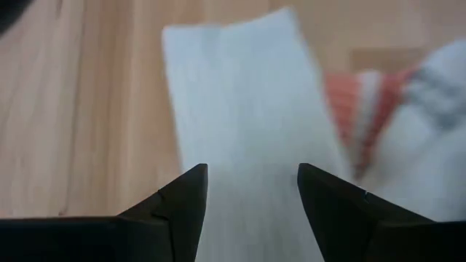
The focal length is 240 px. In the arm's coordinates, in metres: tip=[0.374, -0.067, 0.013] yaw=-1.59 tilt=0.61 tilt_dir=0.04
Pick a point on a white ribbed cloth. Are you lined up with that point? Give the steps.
White ribbed cloth: at (247, 167)
Going straight down, the gripper lands at: (255, 177)
Gap right in the picture: about -0.004 m
Gap up in the picture: about 0.006 m
Picture right, in the arm's axes = (cos(yaw), sin(yaw)) = (cos(-1.59), sin(-1.59)) = (-0.019, -1.000)
Picture up, in the arm's axes = (-sin(yaw), cos(yaw)) = (1.000, -0.019)
Move = gap right * picture right + gap up * picture up = -0.004 * (-0.019, -1.000) + 0.006 * (1.000, -0.019) = (0.006, 0.004) m
Target = tip + move = (0.374, -0.067) + (0.006, 0.004) = (0.380, -0.063) m
Distance to move = sqrt(0.006^2 + 0.004^2) = 0.007 m
Lined up (within 0.02 m)? 0.007 < 0.02, so yes
